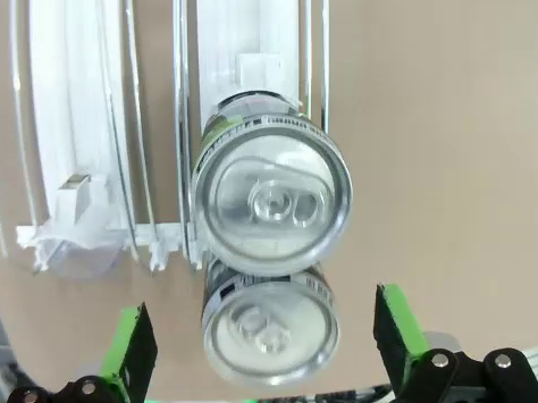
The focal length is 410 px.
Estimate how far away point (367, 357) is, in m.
0.34
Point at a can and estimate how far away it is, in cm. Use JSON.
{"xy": [270, 183], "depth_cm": 13.7}
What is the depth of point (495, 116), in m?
0.28
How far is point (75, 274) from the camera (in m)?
0.30
